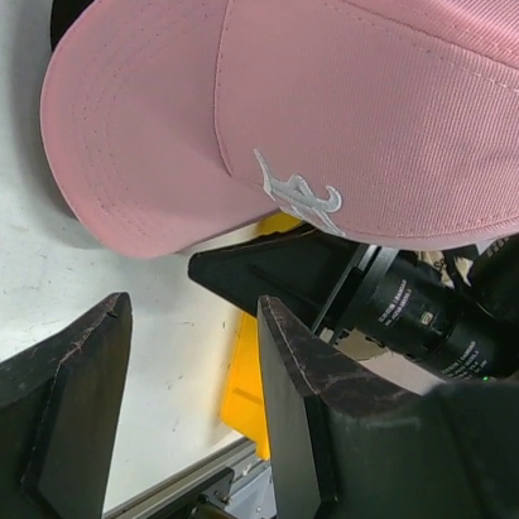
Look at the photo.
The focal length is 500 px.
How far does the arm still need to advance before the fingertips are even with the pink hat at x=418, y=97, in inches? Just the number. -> 1.8
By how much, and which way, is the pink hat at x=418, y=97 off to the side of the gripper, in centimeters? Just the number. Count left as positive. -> -6.6
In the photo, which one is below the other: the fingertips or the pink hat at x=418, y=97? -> the fingertips
